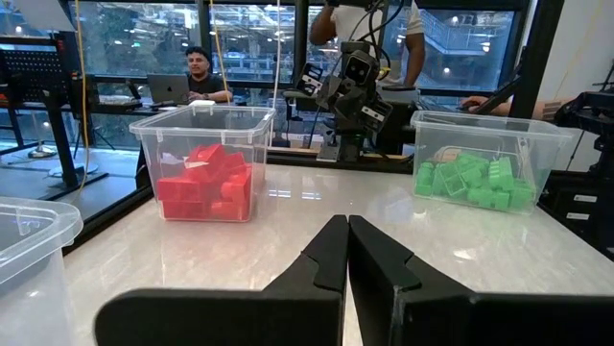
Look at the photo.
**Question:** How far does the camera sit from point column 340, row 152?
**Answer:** About 78 cm

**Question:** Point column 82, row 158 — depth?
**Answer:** About 304 cm

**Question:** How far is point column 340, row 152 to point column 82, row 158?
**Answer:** About 324 cm

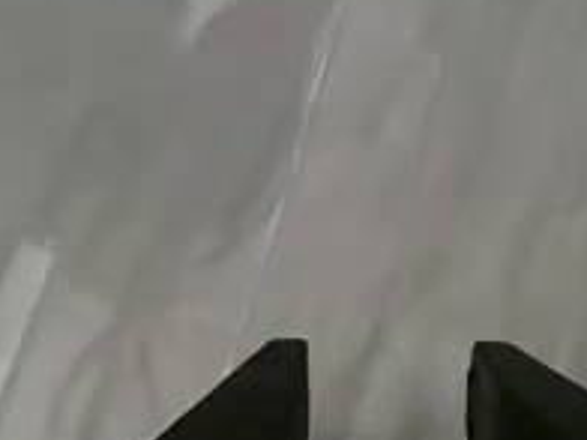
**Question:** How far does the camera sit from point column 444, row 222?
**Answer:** About 14 cm

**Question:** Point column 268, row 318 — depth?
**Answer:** About 13 cm

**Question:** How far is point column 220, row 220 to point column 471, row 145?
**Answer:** About 4 cm

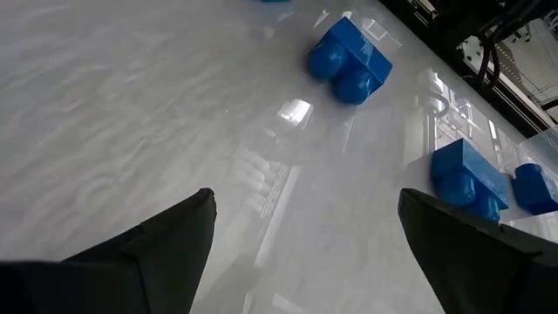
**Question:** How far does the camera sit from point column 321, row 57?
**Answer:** About 23 cm

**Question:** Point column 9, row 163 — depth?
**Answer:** About 11 cm

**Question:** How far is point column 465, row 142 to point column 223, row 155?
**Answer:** About 23 cm

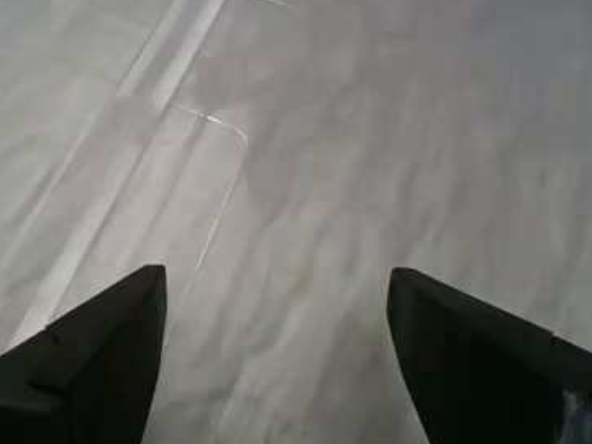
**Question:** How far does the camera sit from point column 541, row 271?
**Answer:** About 14 cm

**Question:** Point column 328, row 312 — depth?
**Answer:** About 12 cm

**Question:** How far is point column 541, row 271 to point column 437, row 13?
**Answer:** About 9 cm

